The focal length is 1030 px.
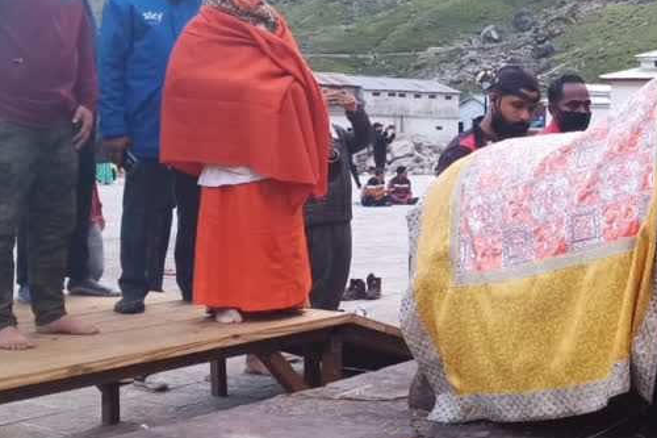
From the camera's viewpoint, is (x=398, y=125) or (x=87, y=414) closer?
(x=87, y=414)

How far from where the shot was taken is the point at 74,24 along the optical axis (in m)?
4.42

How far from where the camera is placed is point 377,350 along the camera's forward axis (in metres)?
5.19

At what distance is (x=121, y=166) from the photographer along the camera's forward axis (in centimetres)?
527

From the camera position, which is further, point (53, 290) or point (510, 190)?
point (53, 290)

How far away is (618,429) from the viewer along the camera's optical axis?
2940 mm

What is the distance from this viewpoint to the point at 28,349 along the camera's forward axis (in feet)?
13.3

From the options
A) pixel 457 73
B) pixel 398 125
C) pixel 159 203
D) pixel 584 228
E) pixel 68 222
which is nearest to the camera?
pixel 584 228

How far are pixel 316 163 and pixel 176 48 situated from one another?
2.64 ft

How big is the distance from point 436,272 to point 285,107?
1.70 metres

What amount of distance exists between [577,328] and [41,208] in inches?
97.4

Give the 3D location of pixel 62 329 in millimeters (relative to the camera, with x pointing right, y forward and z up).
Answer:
(-1134, 4410, -471)

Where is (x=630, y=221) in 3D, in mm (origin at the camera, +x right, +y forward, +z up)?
(767, 2597, -7)

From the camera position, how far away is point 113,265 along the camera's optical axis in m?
10.6

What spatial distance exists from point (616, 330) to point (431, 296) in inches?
24.7

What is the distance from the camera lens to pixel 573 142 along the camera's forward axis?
2878mm

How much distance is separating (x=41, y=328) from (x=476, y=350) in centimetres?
227

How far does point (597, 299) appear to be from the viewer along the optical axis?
262cm

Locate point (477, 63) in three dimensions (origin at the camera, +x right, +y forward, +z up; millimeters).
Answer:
(9810, 67582, 10194)

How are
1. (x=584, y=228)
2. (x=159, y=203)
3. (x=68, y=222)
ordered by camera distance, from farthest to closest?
(x=159, y=203)
(x=68, y=222)
(x=584, y=228)

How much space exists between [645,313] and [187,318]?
8.74 feet

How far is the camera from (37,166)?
422 cm
